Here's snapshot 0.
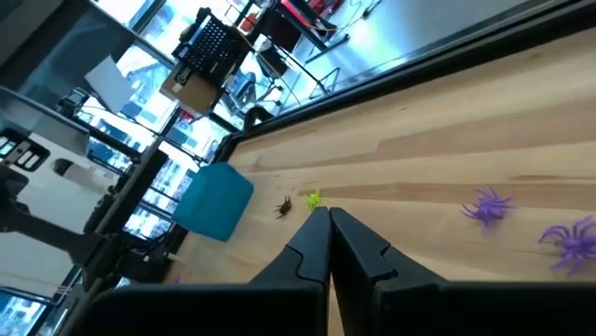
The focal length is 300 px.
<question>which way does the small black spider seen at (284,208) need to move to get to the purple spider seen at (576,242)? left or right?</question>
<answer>right</answer>
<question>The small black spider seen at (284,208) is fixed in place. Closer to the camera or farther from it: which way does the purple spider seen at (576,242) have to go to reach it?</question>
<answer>farther</answer>
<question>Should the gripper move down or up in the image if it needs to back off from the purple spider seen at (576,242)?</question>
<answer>up</answer>
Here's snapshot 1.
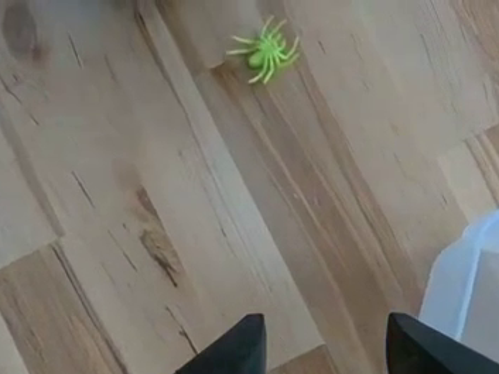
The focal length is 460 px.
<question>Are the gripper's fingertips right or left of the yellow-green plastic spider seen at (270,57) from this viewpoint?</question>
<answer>right</answer>
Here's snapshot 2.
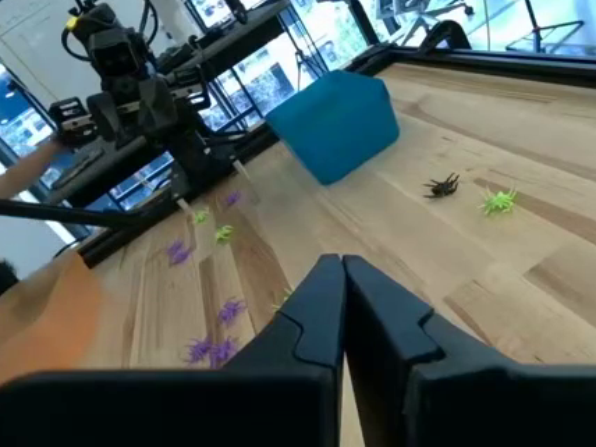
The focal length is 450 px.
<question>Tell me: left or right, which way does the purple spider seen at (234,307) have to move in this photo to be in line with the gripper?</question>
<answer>right</answer>
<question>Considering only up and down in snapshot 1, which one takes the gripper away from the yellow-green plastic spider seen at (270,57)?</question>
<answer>down</answer>
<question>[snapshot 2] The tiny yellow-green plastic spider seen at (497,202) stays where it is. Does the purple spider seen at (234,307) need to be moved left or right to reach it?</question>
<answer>right</answer>
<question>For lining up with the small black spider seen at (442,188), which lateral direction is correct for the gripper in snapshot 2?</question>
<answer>right</answer>
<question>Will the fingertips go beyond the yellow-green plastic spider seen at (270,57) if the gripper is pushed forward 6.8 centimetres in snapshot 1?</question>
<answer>no</answer>
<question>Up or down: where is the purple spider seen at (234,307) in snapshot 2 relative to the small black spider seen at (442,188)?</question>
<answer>down</answer>
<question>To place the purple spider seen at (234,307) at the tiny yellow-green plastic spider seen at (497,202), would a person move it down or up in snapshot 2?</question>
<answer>up</answer>
